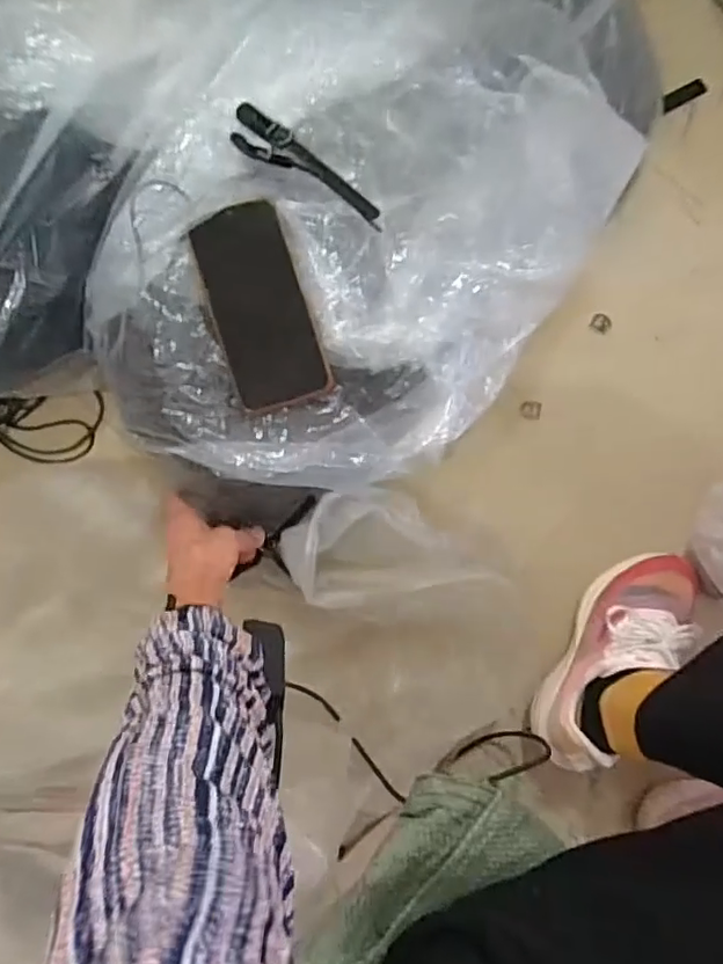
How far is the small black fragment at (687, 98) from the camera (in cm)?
71.3
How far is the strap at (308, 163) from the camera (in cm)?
51.8
